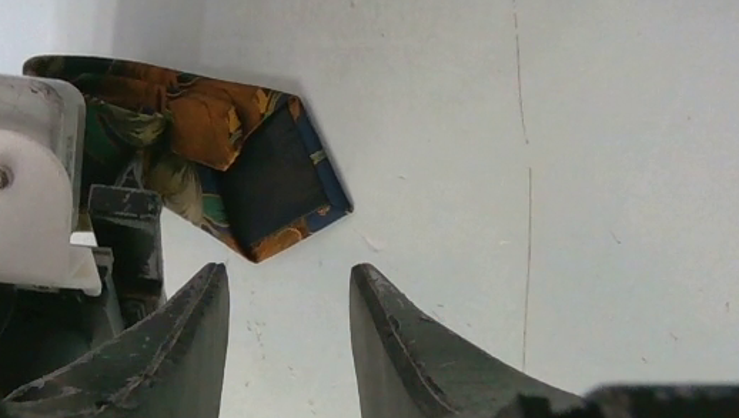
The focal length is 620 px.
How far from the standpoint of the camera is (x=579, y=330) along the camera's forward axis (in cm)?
22.2

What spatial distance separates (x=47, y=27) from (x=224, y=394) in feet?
0.838

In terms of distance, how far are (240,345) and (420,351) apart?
234 mm

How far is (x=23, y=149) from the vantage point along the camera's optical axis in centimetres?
11.5

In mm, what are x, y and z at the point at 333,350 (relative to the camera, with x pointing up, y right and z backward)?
(-64, -17, -278)

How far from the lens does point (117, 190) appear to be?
17.9 cm

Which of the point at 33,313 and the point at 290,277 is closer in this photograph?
the point at 33,313

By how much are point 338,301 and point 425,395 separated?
0.662 feet

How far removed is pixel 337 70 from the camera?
261mm

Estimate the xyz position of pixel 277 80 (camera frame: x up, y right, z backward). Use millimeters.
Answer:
(59, -43, -278)

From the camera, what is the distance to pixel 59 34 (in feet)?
1.191

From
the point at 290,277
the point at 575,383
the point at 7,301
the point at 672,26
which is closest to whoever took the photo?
the point at 7,301

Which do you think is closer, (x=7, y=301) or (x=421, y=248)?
(x=7, y=301)

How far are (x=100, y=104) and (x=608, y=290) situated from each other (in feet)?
0.699

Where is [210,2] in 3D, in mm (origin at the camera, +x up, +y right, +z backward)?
(102, -79, -294)

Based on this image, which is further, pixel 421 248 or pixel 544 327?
pixel 421 248

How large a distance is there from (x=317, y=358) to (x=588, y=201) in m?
0.138

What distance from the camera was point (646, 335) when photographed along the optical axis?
212 mm

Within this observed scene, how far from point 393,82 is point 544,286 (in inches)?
3.79

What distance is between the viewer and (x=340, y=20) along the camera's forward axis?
0.846ft

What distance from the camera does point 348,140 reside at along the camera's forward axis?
26.2cm

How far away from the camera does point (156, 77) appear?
30.4 cm

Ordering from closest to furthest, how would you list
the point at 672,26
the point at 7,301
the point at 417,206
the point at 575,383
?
the point at 7,301 → the point at 672,26 → the point at 575,383 → the point at 417,206
